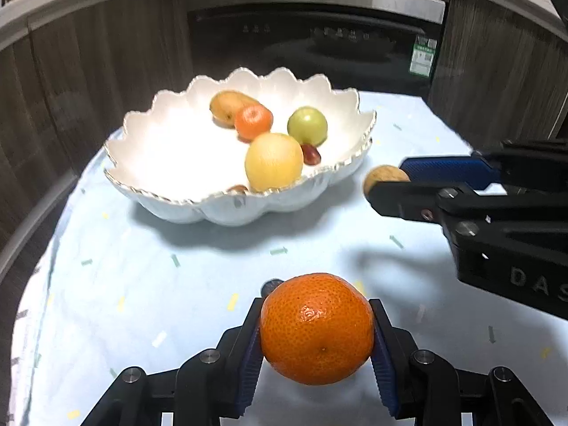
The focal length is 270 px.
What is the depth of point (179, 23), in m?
0.464
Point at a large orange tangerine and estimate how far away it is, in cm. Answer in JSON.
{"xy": [316, 328], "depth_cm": 8.4}
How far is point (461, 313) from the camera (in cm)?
18.7
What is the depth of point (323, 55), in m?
0.486
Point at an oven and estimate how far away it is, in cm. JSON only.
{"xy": [315, 41], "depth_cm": 46.5}
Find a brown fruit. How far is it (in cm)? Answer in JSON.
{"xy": [385, 175], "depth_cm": 13.8}
